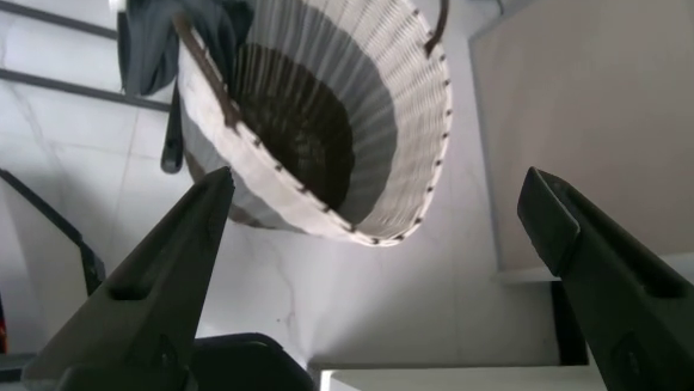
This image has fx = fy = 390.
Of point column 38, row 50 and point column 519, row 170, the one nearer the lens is point column 38, row 50.
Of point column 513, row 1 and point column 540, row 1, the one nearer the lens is point column 540, row 1.
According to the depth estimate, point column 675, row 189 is 79 centimeters from the camera.
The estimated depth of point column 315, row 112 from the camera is 88 centimeters.
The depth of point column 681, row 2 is 82 centimeters.
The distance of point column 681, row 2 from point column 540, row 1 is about 37 centimeters.
